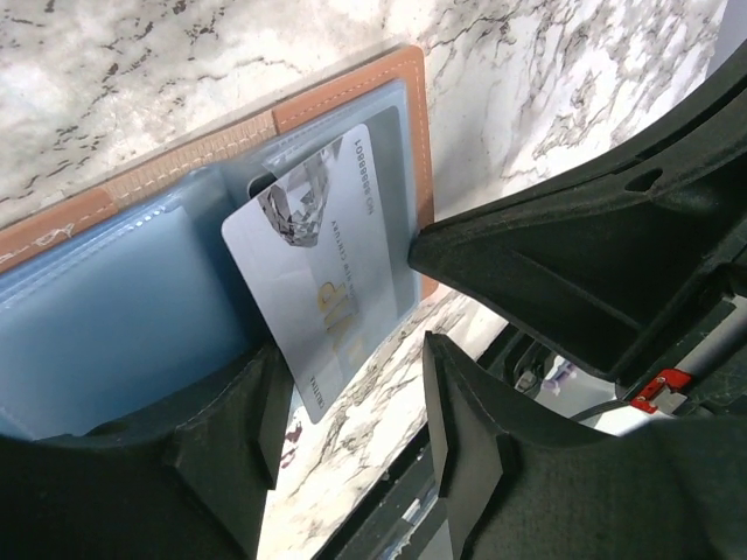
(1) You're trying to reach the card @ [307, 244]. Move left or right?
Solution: Left for the card @ [307, 244].
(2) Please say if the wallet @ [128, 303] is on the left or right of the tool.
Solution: The answer is left.
